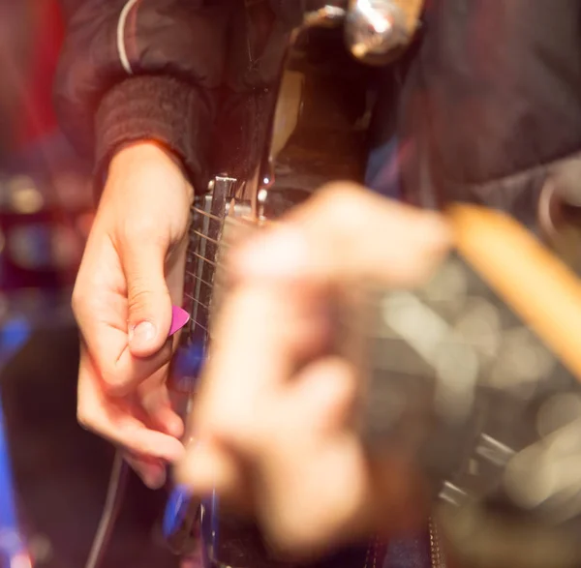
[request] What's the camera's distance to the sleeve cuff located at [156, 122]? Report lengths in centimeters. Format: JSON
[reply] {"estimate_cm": 74.1}
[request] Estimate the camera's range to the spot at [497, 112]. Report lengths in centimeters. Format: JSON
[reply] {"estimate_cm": 68.4}
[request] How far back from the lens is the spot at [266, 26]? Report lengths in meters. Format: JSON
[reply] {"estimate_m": 0.691}
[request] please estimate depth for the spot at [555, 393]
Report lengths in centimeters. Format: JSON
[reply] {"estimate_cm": 49.1}
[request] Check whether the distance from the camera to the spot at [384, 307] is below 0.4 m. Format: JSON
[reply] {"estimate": false}
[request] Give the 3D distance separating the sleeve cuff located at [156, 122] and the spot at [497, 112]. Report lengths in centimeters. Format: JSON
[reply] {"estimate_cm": 26.1}
